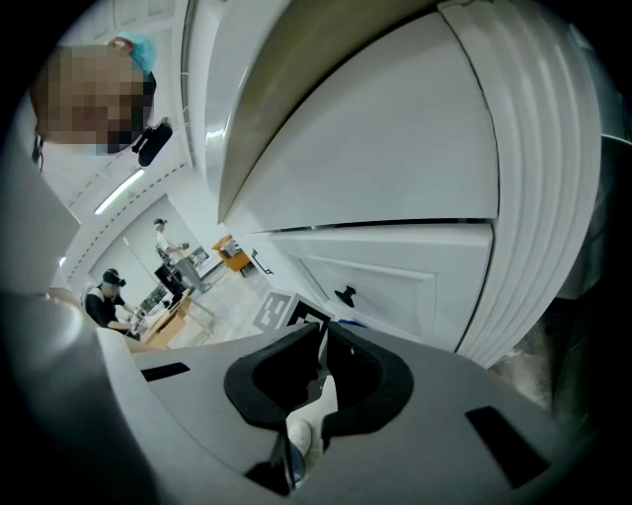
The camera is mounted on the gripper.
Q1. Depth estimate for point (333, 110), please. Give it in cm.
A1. Approximately 6.3 centimetres.

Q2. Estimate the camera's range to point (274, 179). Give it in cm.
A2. Approximately 14.6 centimetres.

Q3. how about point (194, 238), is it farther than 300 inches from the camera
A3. No.

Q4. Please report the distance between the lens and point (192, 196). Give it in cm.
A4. Approximately 323.0 centimetres.

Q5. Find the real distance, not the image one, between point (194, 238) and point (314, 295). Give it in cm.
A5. Approximately 466.1 centimetres.

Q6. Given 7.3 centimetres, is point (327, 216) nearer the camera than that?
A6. No.

